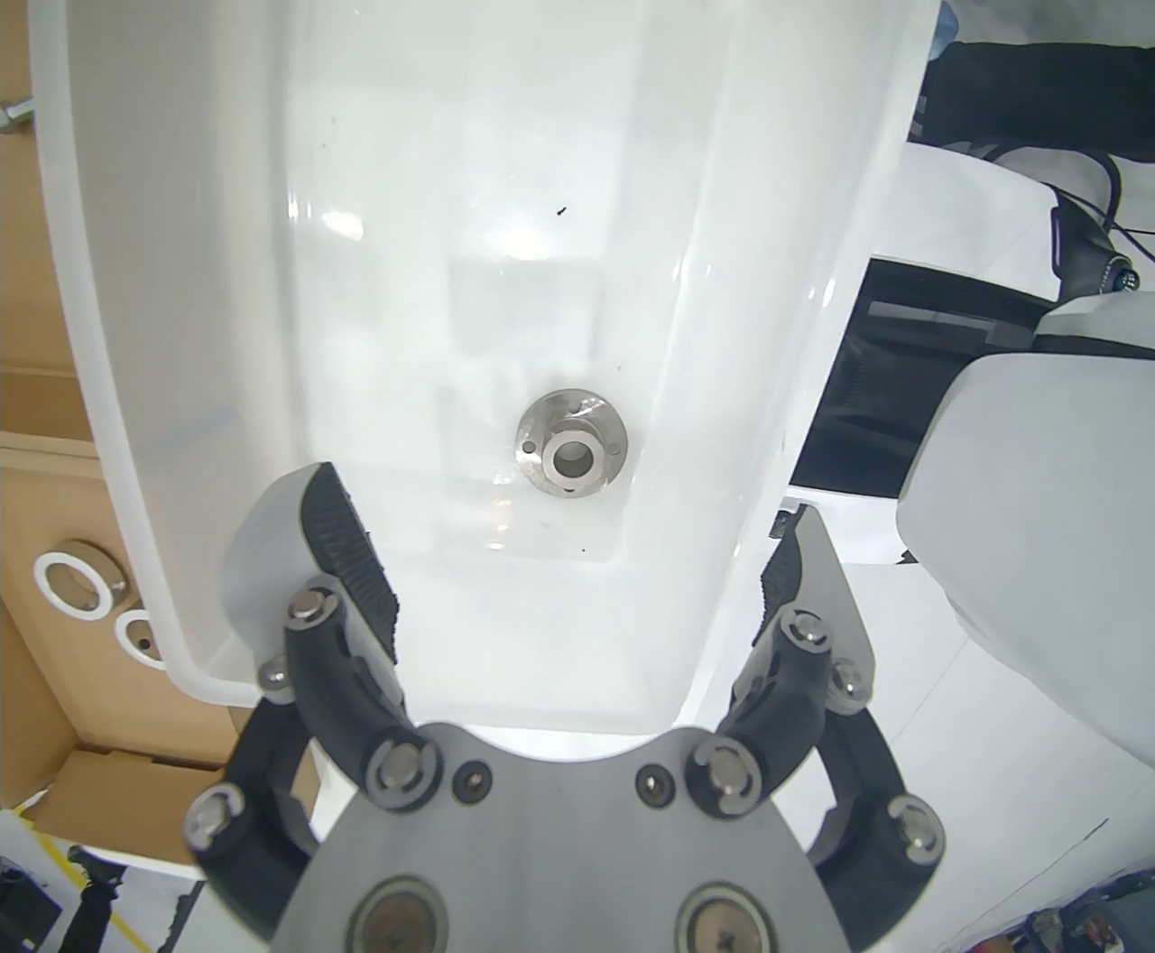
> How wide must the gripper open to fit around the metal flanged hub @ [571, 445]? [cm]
The real-world width of the metal flanged hub @ [571, 445] is close to 5.5 cm.
